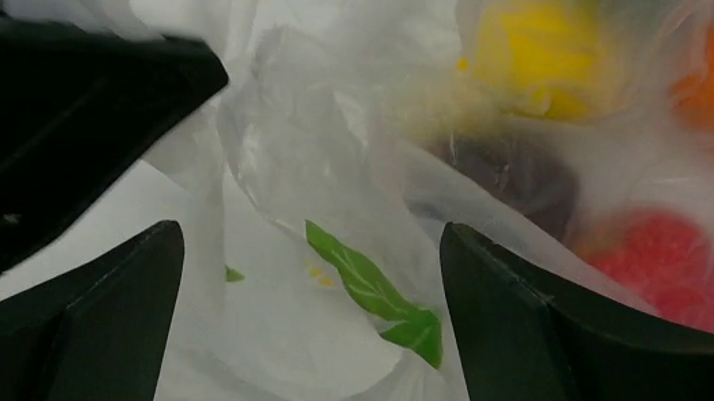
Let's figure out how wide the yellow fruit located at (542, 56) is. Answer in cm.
7.0 centimetres or so.
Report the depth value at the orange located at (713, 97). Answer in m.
It's roughly 0.256 metres from the lens.
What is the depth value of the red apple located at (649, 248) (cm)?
Looks like 24.7 centimetres.
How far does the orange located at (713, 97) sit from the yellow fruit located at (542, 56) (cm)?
8.0 centimetres
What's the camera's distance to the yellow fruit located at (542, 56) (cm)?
It's about 28.2 centimetres away.
